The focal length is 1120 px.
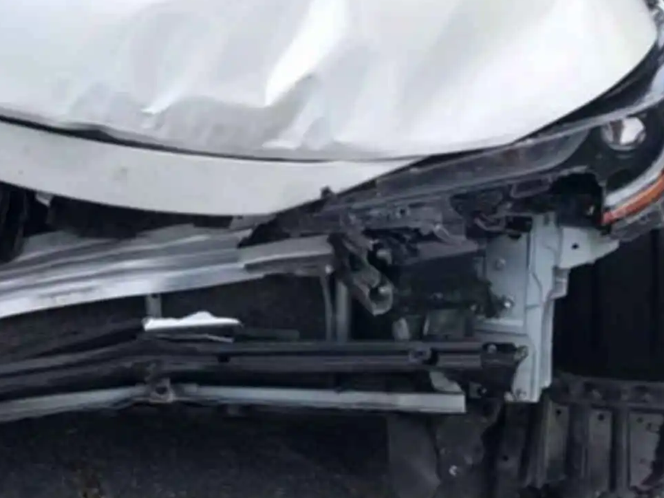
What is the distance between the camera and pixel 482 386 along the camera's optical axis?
2.15m

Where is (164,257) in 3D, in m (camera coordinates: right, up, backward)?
(-0.32, -0.02, -2.12)

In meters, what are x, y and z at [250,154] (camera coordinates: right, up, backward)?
(-0.14, 0.17, -1.95)

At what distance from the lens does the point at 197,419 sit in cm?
288

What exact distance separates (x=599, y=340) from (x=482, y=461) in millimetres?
369

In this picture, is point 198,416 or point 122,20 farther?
point 198,416

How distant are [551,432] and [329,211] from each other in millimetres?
897

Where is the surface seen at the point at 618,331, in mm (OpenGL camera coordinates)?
(605, -171, -2457)

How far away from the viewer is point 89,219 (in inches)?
85.2

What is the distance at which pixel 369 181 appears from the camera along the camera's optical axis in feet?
6.34

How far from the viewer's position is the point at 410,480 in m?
2.43

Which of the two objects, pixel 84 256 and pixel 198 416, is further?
pixel 198 416

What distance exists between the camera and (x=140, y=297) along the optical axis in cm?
222

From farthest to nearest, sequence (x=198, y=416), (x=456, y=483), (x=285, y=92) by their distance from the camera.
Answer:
1. (x=198, y=416)
2. (x=456, y=483)
3. (x=285, y=92)

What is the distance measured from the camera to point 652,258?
2397 mm

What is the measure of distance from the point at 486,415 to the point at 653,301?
43 cm

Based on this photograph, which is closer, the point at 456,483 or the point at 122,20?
the point at 122,20

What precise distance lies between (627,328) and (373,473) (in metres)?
0.69

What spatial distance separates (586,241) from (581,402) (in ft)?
1.88

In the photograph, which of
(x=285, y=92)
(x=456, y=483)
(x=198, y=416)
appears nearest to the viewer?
(x=285, y=92)

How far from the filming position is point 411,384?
2.22 m

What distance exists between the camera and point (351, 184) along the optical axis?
1927 mm

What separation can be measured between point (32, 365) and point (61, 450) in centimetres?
68
